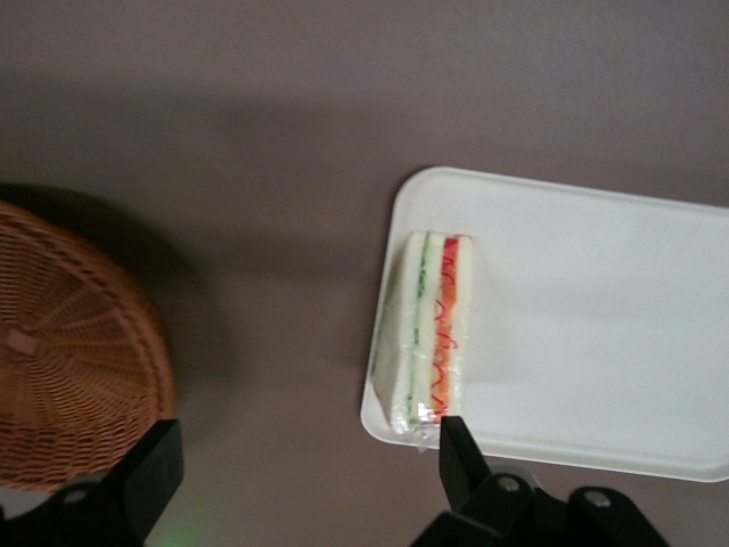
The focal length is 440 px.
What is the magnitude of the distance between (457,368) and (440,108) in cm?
18.0

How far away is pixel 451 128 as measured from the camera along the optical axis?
309 millimetres

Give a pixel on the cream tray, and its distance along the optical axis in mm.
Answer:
(592, 331), 373 mm

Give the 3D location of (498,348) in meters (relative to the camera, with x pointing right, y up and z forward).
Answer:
(0.114, -0.060, 0.384)

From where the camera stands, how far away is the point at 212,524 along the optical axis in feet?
1.663

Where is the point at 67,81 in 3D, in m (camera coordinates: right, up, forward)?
(-0.208, 0.138, 0.305)

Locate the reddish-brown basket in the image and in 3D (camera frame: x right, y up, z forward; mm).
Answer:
(68, 354), at (-262, -66, 385)

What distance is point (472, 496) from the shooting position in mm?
102

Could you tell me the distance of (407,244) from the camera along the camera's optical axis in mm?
342

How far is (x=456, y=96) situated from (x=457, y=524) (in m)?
0.279

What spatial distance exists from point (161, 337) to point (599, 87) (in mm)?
361

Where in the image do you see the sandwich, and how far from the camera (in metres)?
(431,337), 0.311 metres

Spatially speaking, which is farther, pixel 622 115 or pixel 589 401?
pixel 589 401

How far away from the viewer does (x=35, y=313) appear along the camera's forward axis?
36.5 centimetres

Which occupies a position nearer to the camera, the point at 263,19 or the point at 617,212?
the point at 263,19

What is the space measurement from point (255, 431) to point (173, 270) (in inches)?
7.19

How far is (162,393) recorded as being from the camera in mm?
348

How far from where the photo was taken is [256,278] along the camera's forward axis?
366 mm

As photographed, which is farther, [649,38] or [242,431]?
[242,431]

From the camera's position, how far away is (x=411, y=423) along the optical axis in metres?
0.292
